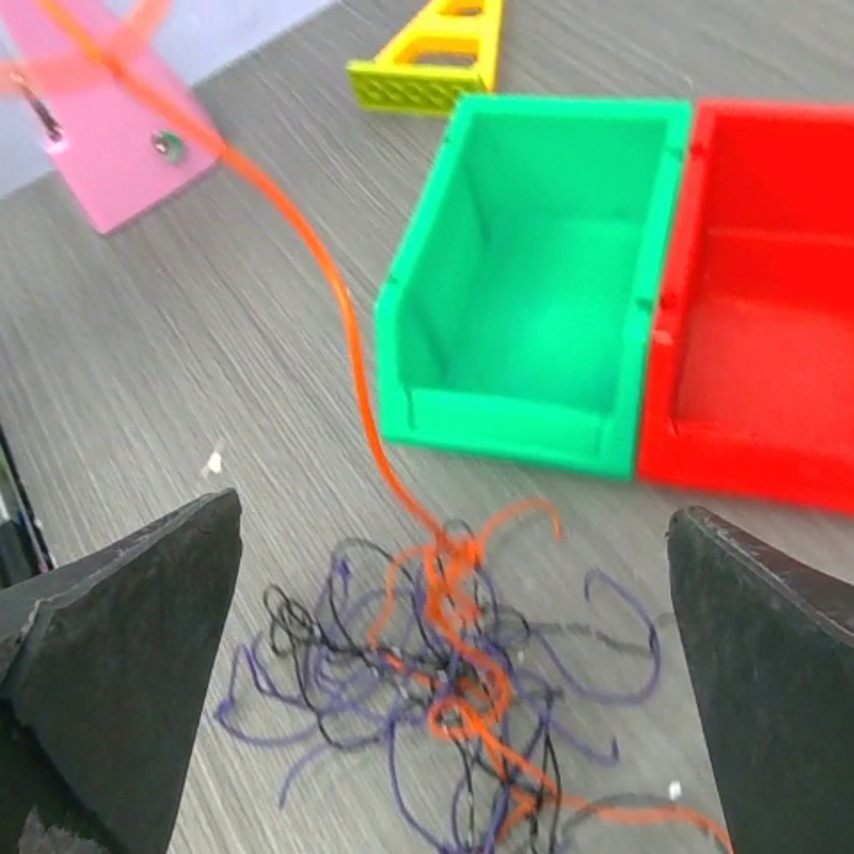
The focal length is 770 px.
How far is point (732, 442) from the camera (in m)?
0.318
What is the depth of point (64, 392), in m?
0.466
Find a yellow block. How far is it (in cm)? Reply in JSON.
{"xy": [401, 84], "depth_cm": 51.4}
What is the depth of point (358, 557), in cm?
37.6
